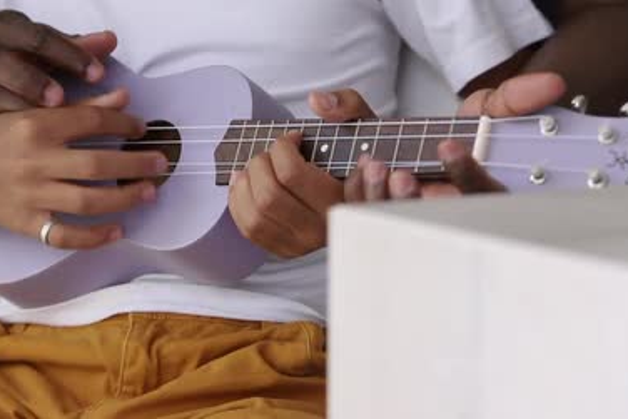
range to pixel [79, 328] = 179cm
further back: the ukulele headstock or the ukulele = the ukulele
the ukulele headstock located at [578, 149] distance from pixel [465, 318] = 28cm
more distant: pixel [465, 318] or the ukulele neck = the ukulele neck
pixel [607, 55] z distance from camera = 176cm
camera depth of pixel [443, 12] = 183cm
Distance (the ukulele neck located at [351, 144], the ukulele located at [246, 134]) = 13cm
